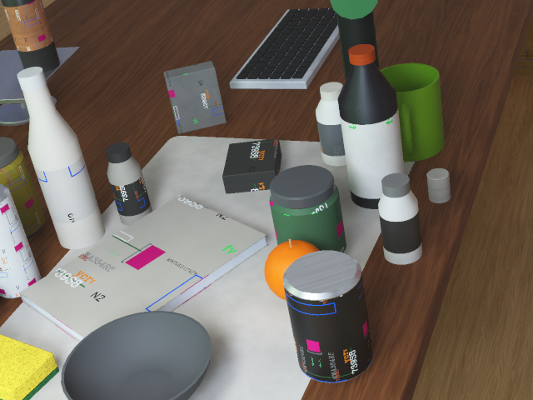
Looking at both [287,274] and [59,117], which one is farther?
[59,117]

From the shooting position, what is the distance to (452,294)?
6.331ft

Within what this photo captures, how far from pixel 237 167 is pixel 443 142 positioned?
275 millimetres

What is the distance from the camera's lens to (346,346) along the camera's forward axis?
2.866 ft

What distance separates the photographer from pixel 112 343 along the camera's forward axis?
0.966 metres

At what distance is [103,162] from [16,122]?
0.241m

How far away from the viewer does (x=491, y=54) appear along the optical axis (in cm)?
146.0

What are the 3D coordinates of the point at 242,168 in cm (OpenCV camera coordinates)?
(-3.1, -4.1, 122.6)

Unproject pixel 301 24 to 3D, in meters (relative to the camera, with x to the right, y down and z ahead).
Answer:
(0.062, -0.309, 1.650)

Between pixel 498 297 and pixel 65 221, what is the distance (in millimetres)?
1046

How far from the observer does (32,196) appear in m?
1.209

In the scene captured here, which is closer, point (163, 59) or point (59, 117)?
point (59, 117)

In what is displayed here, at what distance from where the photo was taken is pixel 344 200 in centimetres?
117.3

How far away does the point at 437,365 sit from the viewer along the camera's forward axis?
5.781ft

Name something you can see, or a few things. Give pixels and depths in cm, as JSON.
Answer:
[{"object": "box", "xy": [195, 97], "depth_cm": 137.9}, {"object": "can", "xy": [328, 316], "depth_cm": 85.1}]

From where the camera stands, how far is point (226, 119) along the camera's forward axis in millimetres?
1420

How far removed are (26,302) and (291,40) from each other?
2.339 feet

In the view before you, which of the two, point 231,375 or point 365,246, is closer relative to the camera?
point 231,375
